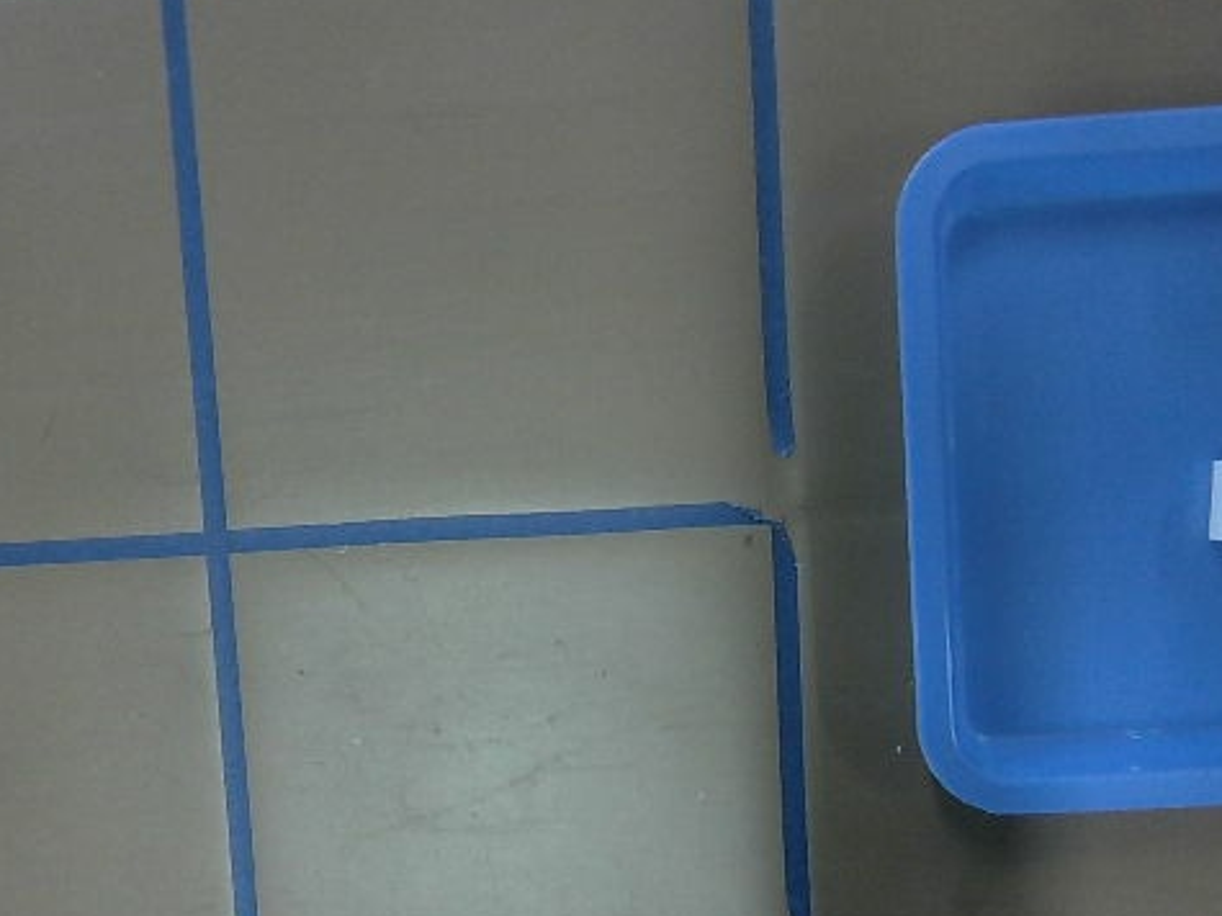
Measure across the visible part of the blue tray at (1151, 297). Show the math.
True span ≈ 26.5 cm
Edges: (1173, 112), (1203, 804)
Apparent span = √((1203 − 1173)² + (804 − 112)²) = 693 px
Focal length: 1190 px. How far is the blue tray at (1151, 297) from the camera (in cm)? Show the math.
Depth = focal length × true span / apparent span = 1190 × 26.5 / 693 = 45.5 cm
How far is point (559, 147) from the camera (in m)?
0.493
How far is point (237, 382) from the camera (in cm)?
50.9
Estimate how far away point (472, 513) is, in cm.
50.8
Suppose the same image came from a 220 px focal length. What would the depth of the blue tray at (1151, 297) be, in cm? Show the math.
Depth = focal length × true span / apparent span = 220 × 26.5 / 693 = 8.4 cm
